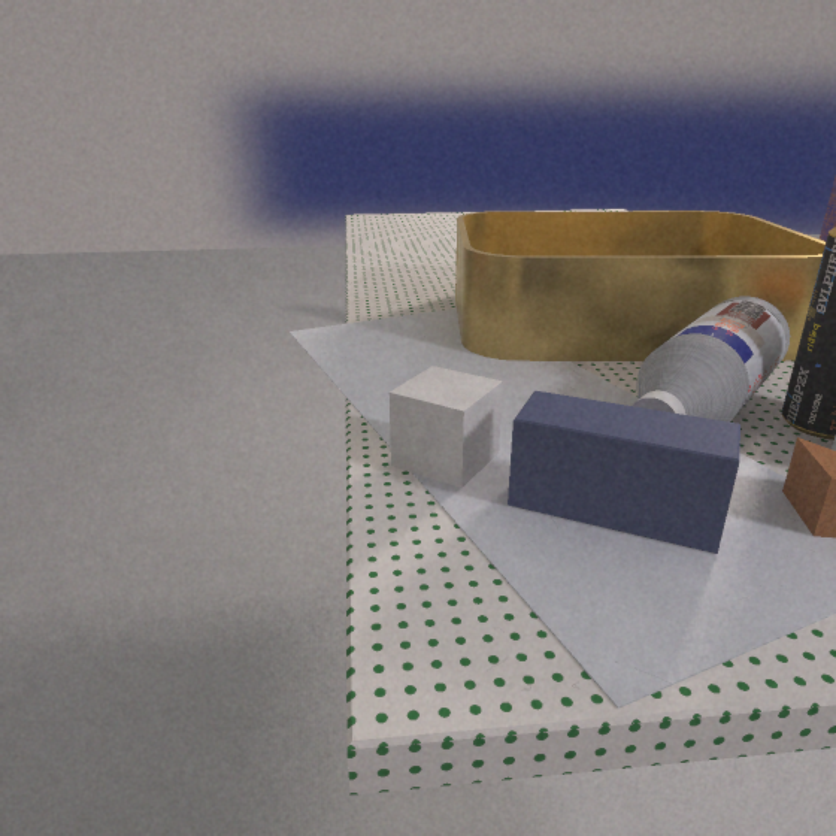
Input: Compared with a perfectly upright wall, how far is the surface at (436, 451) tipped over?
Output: 0 degrees
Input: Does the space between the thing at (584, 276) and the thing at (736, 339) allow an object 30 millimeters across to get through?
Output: No
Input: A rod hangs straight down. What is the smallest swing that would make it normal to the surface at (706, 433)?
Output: 0 degrees
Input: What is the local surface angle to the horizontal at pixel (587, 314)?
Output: 90 degrees
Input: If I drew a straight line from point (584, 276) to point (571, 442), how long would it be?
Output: 248 millimeters
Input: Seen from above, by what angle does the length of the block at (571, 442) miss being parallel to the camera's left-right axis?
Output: 24 degrees
